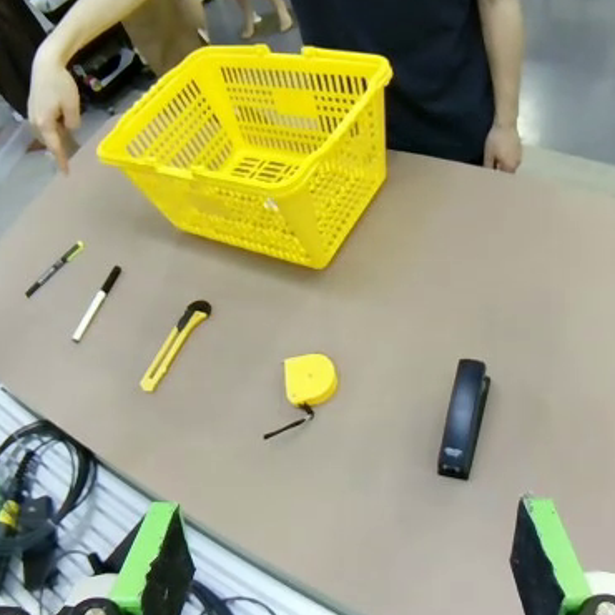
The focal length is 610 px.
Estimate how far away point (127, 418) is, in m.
0.74
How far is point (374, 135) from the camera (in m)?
0.75
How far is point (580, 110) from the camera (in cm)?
219.9
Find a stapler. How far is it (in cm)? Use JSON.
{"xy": [466, 416], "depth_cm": 57.9}
